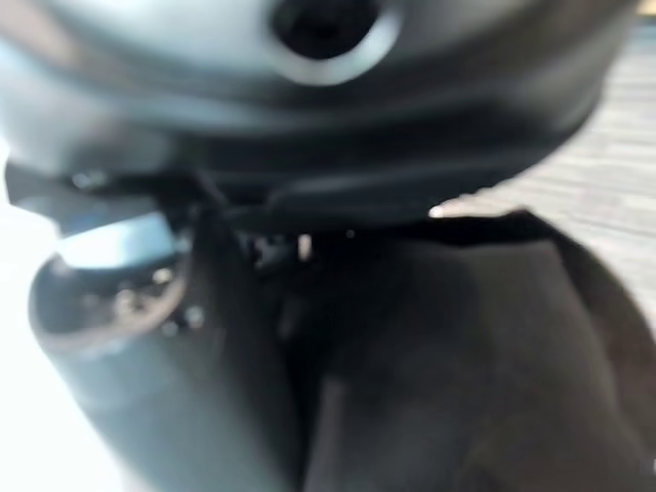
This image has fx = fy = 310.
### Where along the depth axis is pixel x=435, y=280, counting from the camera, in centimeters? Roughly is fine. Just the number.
12

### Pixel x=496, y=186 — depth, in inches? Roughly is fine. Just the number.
3

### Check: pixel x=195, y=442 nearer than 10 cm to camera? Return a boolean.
true

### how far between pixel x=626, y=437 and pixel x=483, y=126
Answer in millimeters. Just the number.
115

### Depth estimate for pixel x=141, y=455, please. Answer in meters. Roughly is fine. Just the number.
0.06

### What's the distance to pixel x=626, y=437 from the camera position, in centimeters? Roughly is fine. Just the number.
10

